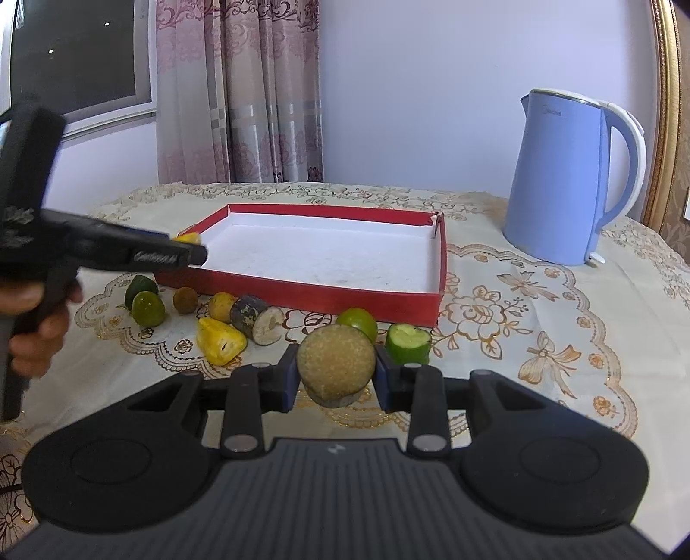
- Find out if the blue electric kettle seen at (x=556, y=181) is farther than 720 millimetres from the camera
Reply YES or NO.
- NO.
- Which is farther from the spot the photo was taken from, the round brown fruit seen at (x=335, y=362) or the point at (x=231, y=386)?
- The round brown fruit seen at (x=335, y=362).
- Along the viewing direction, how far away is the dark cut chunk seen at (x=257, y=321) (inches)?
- 9.7 inches.
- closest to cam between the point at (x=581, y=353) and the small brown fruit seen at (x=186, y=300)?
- The point at (x=581, y=353).
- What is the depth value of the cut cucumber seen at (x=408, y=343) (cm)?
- 21.3 centimetres.
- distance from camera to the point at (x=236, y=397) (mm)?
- 75 millimetres.
